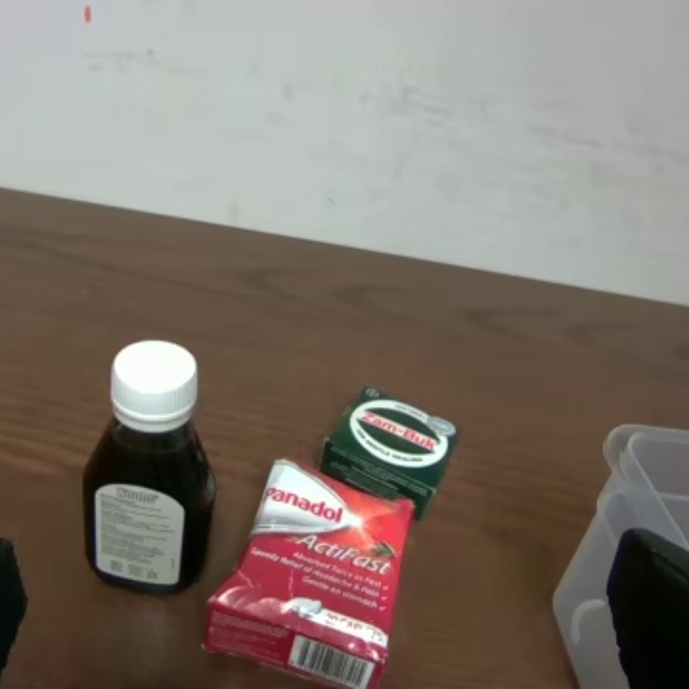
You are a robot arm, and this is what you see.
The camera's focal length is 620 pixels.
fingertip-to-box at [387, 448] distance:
9.5 inches
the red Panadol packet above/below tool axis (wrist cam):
down by 4.7 inches
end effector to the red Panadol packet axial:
3.9 inches
